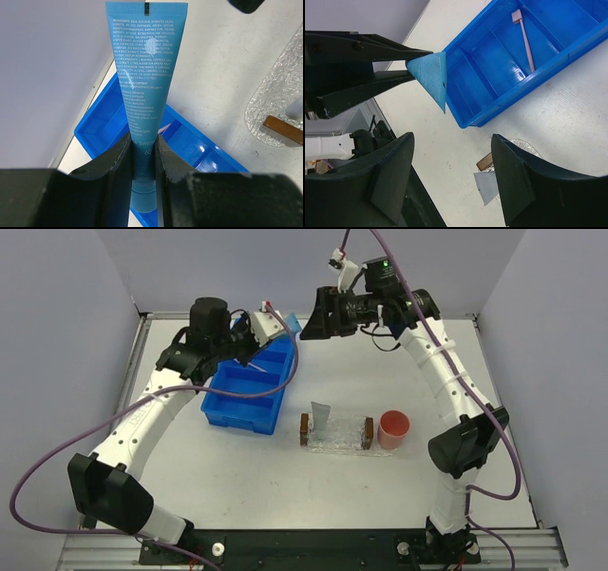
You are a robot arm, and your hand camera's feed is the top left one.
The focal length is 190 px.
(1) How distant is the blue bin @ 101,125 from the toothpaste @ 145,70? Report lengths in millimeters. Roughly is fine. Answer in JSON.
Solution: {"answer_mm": 413}
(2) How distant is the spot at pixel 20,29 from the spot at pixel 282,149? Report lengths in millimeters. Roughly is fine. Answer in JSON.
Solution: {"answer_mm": 557}
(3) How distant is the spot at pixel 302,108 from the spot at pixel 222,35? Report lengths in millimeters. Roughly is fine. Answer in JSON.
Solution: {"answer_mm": 250}
